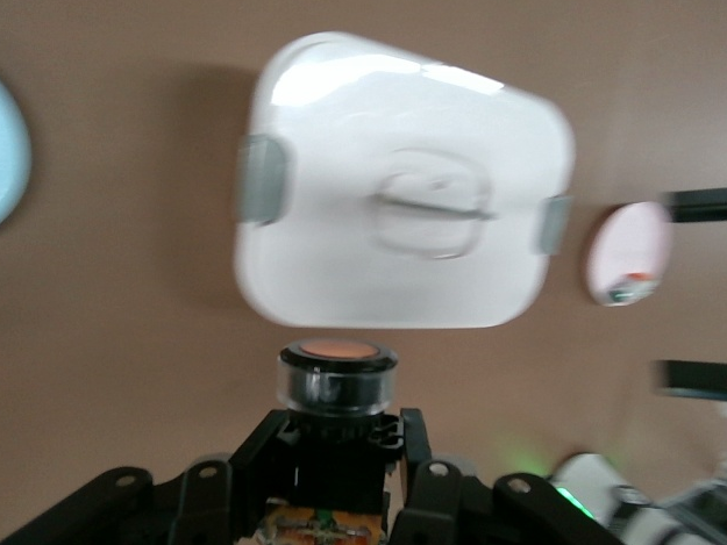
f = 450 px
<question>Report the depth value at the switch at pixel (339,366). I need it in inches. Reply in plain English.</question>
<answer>Relative to the camera, the switch at pixel (339,366) sits at a depth of 5.1 in.</answer>
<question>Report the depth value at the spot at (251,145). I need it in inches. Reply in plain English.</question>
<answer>Relative to the camera, the spot at (251,145) sits at a depth of 13.0 in.</answer>
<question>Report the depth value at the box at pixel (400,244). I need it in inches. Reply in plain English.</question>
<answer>Relative to the camera, the box at pixel (400,244) sits at a depth of 16.1 in.</answer>
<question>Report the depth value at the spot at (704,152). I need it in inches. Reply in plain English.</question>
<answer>Relative to the camera, the spot at (704,152) sits at a depth of 31.6 in.</answer>
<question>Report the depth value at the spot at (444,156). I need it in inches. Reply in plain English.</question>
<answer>Relative to the camera, the spot at (444,156) sits at a depth of 15.9 in.</answer>
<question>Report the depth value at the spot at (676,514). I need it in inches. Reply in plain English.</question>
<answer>Relative to the camera, the spot at (676,514) sits at a depth of 29.2 in.</answer>
